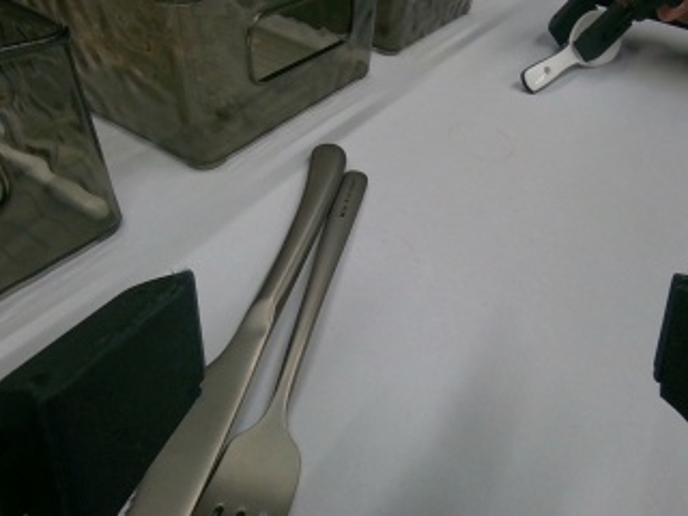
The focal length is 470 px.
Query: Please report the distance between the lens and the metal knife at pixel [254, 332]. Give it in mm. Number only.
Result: 165
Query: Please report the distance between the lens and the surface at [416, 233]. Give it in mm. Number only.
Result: 210
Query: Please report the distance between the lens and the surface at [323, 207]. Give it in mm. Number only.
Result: 211
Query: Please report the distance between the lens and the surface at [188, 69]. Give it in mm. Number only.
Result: 195
